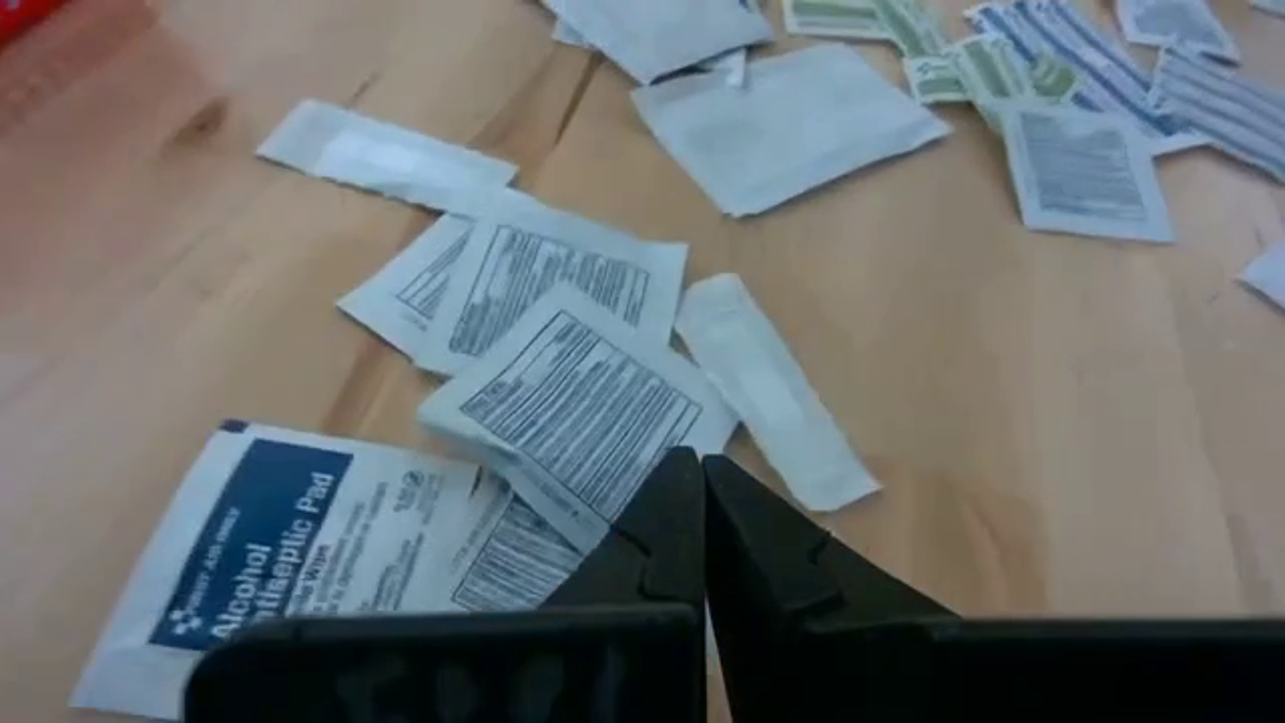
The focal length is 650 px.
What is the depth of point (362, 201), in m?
0.155
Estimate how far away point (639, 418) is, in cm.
13.3
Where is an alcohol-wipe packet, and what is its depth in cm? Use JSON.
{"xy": [302, 553], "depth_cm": 11.0}
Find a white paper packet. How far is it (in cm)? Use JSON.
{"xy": [583, 410], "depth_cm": 13.2}
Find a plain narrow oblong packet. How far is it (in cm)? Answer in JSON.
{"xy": [774, 392], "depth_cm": 14.2}
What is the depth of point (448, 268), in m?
0.147
